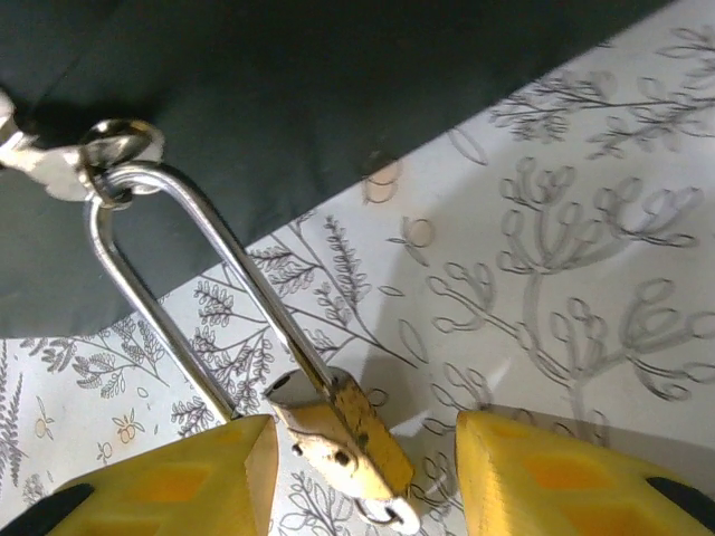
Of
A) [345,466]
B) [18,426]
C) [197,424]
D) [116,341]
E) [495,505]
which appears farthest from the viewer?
[18,426]

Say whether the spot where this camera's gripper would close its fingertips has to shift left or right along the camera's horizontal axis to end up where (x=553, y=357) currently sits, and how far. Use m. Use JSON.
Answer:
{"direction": "right", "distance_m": 0.038}

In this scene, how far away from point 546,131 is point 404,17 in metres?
0.04

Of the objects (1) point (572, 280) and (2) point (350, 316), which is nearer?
(1) point (572, 280)

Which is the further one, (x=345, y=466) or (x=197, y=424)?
(x=197, y=424)

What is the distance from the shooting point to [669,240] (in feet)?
0.26

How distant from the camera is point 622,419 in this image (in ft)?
0.27

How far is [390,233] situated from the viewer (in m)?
0.11

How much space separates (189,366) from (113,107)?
0.169 feet

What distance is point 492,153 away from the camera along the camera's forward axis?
9.8 cm

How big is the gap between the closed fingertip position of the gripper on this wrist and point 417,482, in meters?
0.02

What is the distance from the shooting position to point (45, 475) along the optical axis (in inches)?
7.22

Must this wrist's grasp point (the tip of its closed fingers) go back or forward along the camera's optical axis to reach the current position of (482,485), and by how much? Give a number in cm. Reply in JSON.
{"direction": "back", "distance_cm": 1.9}

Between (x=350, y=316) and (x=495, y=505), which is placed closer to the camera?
(x=495, y=505)

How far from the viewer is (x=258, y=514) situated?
0.258 ft

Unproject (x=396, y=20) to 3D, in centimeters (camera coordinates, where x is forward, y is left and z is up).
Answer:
(7.2, -0.6, 4.1)

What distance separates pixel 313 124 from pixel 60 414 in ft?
0.57

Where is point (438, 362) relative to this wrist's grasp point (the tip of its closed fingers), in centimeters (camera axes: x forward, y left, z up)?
(0.7, -1.7, 1.4)

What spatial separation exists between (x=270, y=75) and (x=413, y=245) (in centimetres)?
5.0

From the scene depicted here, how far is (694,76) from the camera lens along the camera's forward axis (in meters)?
0.08

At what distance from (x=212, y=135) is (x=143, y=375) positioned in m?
0.11

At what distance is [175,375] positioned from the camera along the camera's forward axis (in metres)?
0.15

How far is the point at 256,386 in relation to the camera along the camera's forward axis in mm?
127

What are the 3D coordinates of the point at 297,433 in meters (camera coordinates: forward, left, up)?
(0.089, 0.013, -0.034)

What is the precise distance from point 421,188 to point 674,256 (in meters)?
0.05

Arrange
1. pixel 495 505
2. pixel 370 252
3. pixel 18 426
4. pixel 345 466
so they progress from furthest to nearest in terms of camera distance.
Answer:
pixel 18 426, pixel 370 252, pixel 345 466, pixel 495 505

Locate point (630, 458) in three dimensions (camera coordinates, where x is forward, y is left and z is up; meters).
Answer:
(0.069, -0.043, -0.030)
